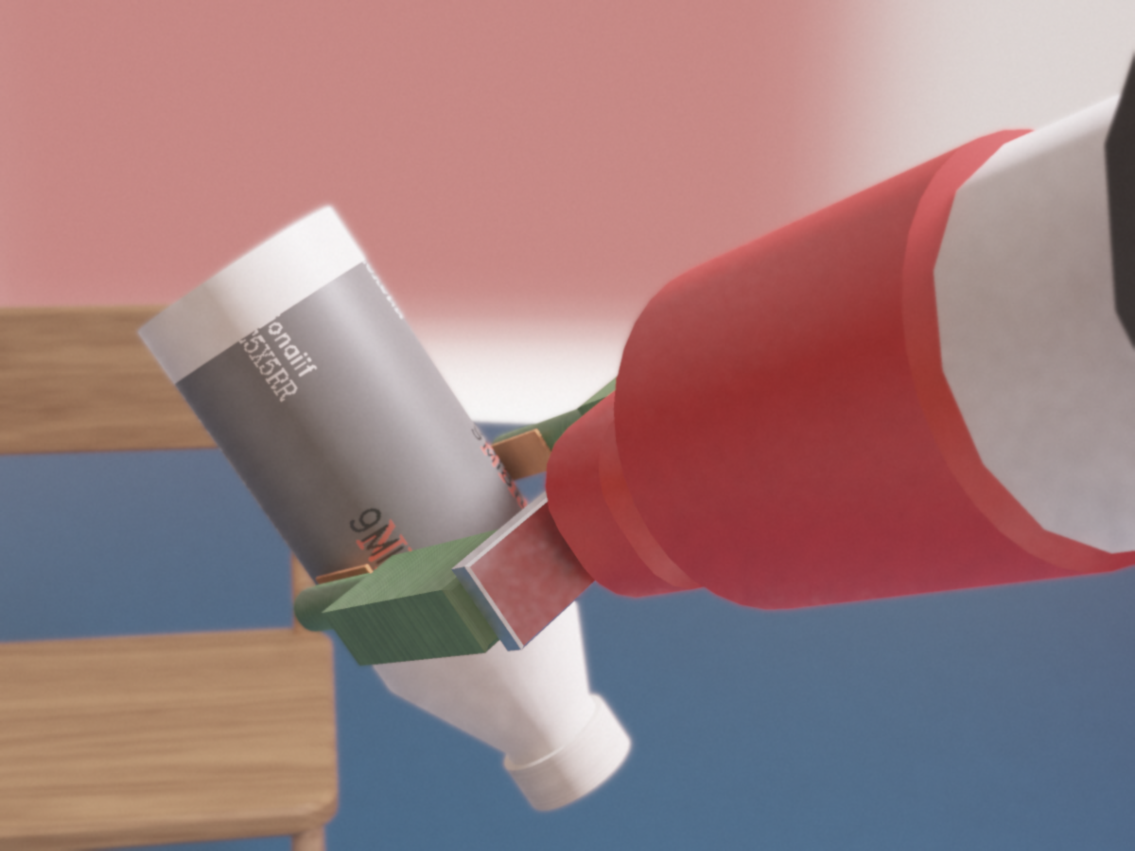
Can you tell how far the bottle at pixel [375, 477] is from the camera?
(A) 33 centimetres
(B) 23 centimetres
(A) 33 centimetres

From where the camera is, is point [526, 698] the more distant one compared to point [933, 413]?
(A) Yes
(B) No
(A) Yes

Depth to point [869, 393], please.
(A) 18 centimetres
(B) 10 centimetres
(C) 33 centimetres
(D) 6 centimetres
(A) 18 centimetres

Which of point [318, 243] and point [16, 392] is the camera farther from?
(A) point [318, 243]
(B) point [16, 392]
(B) point [16, 392]

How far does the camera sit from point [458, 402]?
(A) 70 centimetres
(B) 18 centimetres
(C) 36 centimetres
(C) 36 centimetres

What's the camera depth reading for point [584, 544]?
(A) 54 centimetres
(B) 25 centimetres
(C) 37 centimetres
(B) 25 centimetres

